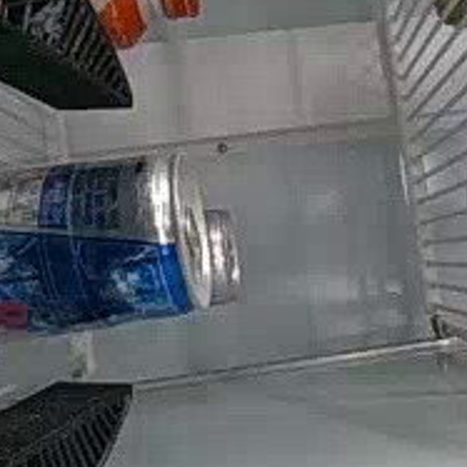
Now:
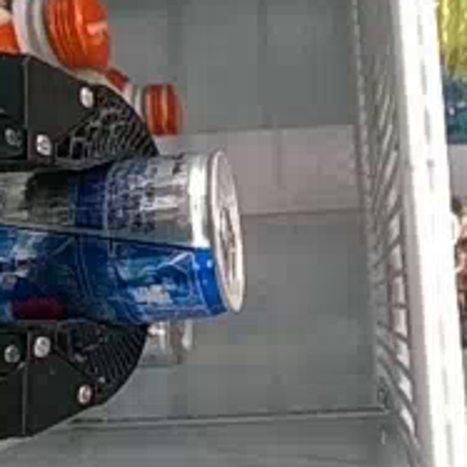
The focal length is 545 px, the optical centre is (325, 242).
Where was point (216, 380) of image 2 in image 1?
[242, 327]
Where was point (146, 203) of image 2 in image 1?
moved
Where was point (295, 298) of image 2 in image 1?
[326, 225]
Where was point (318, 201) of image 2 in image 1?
[344, 111]
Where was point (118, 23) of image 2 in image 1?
out of view
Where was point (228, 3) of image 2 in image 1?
out of view
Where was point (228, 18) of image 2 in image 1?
out of view
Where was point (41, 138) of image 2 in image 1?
moved
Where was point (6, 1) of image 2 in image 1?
out of view
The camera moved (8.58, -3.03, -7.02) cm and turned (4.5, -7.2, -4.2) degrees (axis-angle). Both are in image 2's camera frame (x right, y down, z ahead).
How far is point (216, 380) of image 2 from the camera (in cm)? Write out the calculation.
Same point in image 1: (242, 327)
Lens distortion: small
Without the rotation = (242, 327) rotated by (-4.5, 7.2, 4.2) degrees = (303, 366)
Shift in x = 303 - 216 = 87 px
Pixels from centre = 303 - 325 = -22 px
Depth = (focal length * move right - pixels from centre * move ahead) / shift = (545 * 8.58 - (-22) * (-7.02)) / 87 = (4676.1 - 154.44) / 87 = 4521.66 / 87 = 52.0 cm
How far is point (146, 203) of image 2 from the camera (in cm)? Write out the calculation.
Same point in image 1: it moved, so can't triangulate
Depth by eye ≈ 14.7 cm
